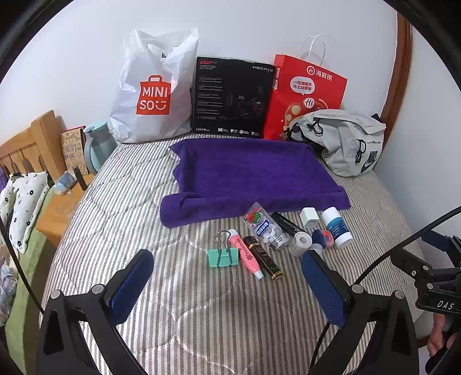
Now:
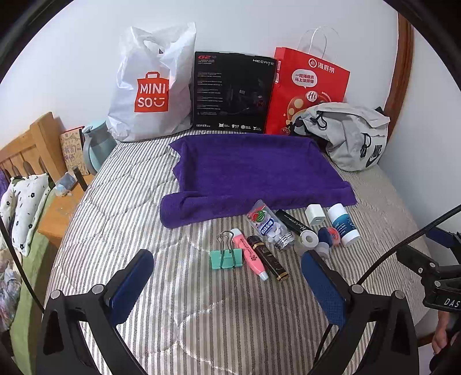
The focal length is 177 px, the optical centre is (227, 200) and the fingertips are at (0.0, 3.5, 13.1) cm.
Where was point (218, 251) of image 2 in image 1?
[216, 250]
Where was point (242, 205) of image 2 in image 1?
[239, 207]
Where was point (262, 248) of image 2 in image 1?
[257, 248]
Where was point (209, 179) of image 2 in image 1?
[208, 182]
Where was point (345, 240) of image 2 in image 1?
[338, 242]
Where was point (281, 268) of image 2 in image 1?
[275, 267]
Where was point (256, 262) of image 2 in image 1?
[252, 261]
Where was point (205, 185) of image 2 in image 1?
[203, 187]
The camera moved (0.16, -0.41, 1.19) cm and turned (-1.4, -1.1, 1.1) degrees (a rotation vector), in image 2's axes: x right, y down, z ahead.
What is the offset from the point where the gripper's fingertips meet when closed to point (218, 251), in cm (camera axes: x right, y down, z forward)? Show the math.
In image 1: (216, 250)
Lens distortion: small
With the camera's turn undone = (216, 250) rotated by (1.4, 1.1, -1.1) degrees = (220, 245)
Shift in y = 245 - 251 = -6 px, too small to triangulate
Estimated depth ≈ 23.0 cm
Right of the camera ≈ -1.2 cm
Down from the camera ≈ 6.9 cm
Offset = (right, down, depth) - fingertips = (-1.2, 6.9, 23.0) - (0.0, 3.5, 13.1) = (-1.2, 3.4, 9.9) cm
Would closing now pinch that exact spot? no
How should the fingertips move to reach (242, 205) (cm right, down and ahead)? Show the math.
In image 1: (239, 207)
Lens distortion: small
With the camera's turn undone = (239, 207) rotated by (1.4, 1.1, -1.1) degrees = (243, 202)
Shift in y = 202 - 205 = -3 px, too small to triangulate
Estimated depth ≈ 27.4 cm
Right of the camera = (x - centre x) · depth / focal length = (242 - 227) · 27.4 / 177 = 2.3 cm
Down from the camera = (y - centre y) · depth / focal length = (205 - 200) · 27.4 / 177 = 0.8 cm
Offset = (right, down, depth) - fingertips = (2.3, 0.8, 27.4) - (0.0, 3.5, 13.1) = (2.3, -2.7, 14.3) cm
Would closing now pinch that exact spot? no
